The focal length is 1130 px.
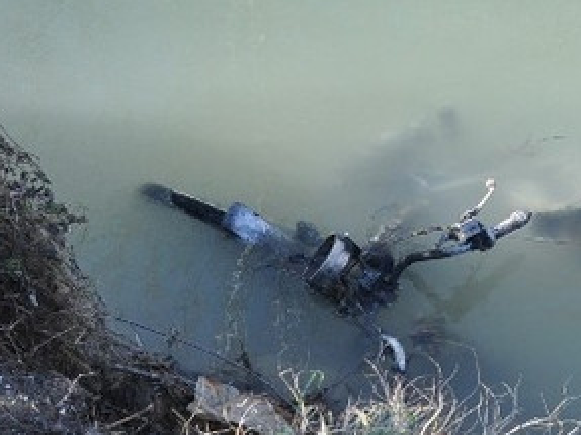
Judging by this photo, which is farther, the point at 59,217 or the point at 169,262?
the point at 169,262

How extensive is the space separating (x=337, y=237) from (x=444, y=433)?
140 cm

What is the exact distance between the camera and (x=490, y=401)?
13.8ft

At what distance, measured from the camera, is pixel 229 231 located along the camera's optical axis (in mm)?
4617

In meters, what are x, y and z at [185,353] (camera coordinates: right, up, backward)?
(-0.40, -0.51, -4.23)

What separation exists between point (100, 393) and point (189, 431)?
0.33 metres

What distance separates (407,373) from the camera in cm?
432

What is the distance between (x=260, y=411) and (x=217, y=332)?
124 centimetres

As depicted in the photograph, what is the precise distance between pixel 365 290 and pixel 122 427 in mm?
1566

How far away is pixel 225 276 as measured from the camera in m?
4.54

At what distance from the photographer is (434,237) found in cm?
475

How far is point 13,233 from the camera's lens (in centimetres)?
332

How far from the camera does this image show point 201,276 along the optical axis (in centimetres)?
453

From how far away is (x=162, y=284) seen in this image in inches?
177

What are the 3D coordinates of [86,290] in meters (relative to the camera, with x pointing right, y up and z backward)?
(-0.68, -0.24, -3.73)

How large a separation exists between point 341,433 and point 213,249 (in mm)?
1767

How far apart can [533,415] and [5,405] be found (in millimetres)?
2178

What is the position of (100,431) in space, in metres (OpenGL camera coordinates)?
(-0.49, -0.55, -2.90)

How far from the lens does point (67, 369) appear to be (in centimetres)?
334
